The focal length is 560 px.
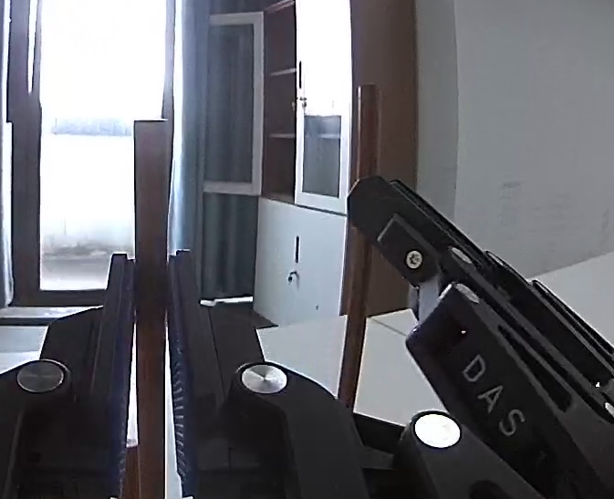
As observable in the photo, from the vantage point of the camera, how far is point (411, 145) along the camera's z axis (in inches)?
96.72

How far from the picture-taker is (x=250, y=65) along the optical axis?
293.2 centimetres

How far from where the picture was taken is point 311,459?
0.072 meters

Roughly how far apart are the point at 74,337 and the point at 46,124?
3.157 meters

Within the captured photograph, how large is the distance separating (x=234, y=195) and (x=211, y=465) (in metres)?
3.061

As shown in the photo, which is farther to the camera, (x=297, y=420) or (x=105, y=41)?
(x=105, y=41)

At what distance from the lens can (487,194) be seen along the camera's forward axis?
240.6 centimetres

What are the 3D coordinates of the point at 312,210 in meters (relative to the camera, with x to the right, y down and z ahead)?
(0.025, -0.178, 2.573)

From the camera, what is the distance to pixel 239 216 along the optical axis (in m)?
3.148

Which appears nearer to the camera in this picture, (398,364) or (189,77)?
(398,364)

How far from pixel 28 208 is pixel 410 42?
85.78 inches

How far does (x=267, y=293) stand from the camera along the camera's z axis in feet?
9.767

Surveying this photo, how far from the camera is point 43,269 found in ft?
9.893

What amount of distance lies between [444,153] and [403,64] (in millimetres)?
429

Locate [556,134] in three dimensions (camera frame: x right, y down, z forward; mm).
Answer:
(1283, -492, 2580)

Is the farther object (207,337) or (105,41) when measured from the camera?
(105,41)

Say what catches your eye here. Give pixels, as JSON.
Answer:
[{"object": "dark brown chopstick", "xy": [150, 228]}]

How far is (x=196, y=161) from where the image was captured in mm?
3007
